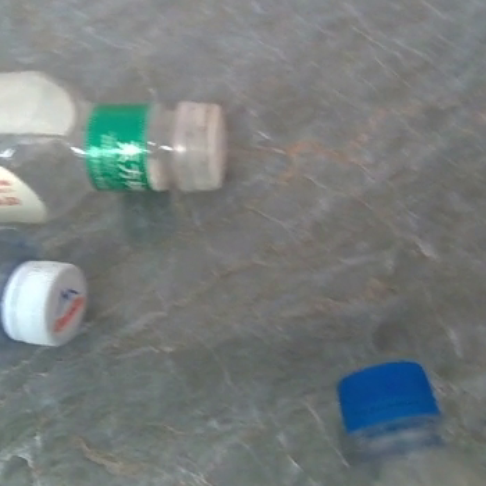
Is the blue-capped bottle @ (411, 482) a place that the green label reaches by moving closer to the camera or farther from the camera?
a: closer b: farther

a

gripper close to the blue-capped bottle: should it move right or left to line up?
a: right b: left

a

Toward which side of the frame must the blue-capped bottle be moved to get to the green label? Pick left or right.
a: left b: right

a

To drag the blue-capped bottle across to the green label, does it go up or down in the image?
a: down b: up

b

